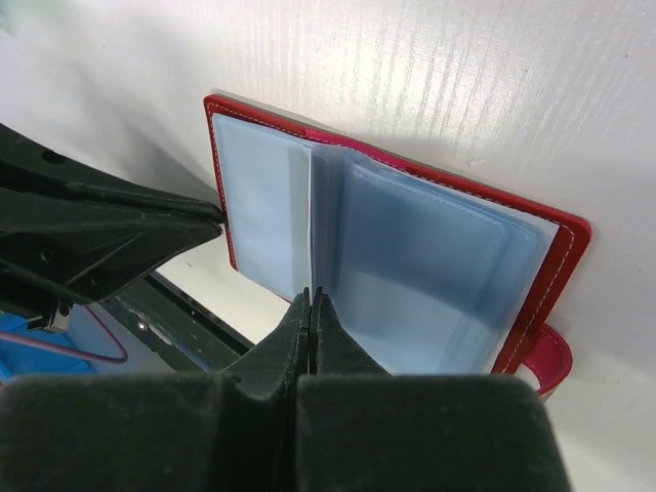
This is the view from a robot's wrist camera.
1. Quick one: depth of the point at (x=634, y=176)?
3.9 inches
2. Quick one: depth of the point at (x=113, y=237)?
7.8 inches
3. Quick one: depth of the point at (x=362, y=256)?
6.5 inches
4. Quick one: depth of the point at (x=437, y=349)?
6.4 inches
